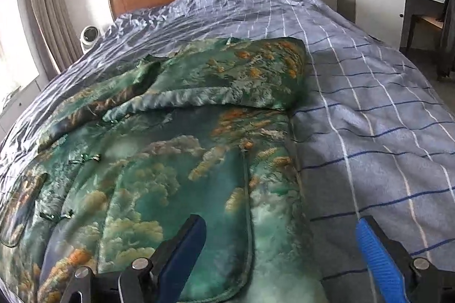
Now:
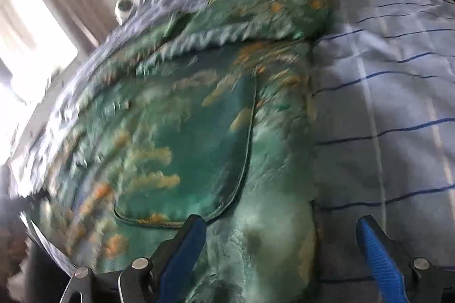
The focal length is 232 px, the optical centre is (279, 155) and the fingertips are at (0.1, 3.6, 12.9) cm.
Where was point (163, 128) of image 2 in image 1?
[148, 199]
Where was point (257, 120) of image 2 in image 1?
[254, 201]
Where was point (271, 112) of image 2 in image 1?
[269, 194]
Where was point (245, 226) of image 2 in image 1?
out of view
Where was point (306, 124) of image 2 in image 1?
[302, 207]
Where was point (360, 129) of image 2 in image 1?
[344, 206]
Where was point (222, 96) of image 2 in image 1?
[211, 171]
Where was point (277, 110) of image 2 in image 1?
[277, 195]
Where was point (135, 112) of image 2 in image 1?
[108, 168]
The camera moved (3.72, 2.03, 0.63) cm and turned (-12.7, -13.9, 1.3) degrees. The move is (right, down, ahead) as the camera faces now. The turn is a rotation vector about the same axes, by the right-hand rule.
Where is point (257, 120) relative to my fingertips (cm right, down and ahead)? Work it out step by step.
Same point in image 1: (254, 201)
Lens distortion: small
Corrected for the turn = (254, 201) rotated by (12.7, 13.9, -1.3) degrees = (311, 149)
Parallax in x = 311 - 257 = 54 px
Pixels from centre = 311 - 279 = 32 px
Depth = (focal length * move right - pixels from centre * move ahead) / parallax = (232 * 3.72 - 32 * 0.63) / 54 = (863.04 - 20.16) / 54 = 842.88 / 54 = 15.6 cm
Right of the camera = (x - centre x) * depth / focal length = (257 - 279) * 15.6 / 232 = -1.5 cm
Down from the camera = (y - centre y) * depth / focal length = (120 - 155) * 15.6 / 232 = -2.4 cm
Offset = (right, down, depth) - fingertips = (-1.5, -2.4, 15.6) - (0.1, 3.6, 12.9) = (-1.6, -6.0, 2.7) cm
Between the fingers? no
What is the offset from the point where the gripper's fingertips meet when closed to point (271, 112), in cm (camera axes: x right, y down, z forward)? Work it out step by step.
Same point in image 1: (269, 194)
Lens distortion: small
Corrected for the turn = (269, 194) rotated by (12.7, 13.9, -1.3) degrees = (326, 142)
Parallax in x = 326 - 271 = 55 px
Pixels from centre = 326 - 279 = 47 px
Depth = (focal length * move right - pixels from centre * move ahead) / parallax = (232 * 3.72 - 47 * 0.63) / 55 = (863.04 - 29.61) / 55 = 833.43 / 55 = 15.2 cm
Right of the camera = (x - centre x) * depth / focal length = (271 - 279) * 15.2 / 232 = -0.5 cm
Down from the camera = (y - centre y) * depth / focal length = (112 - 155) * 15.2 / 232 = -2.8 cm
Offset = (right, down, depth) - fingertips = (-0.5, -2.8, 15.2) - (0.1, 3.6, 12.9) = (-0.6, -6.4, 2.3) cm
Between the fingers? no
